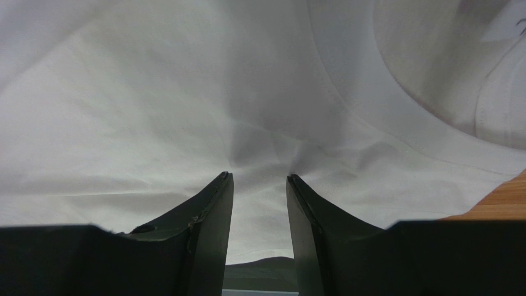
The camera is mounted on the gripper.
Would packing the collar at (x=395, y=123) away shrink the tally of items left of the gripper in the camera's view? no
With columns numbered from the left edge, is the column shift that would bring the collar at (x=395, y=123) to the centre negative or positive? negative
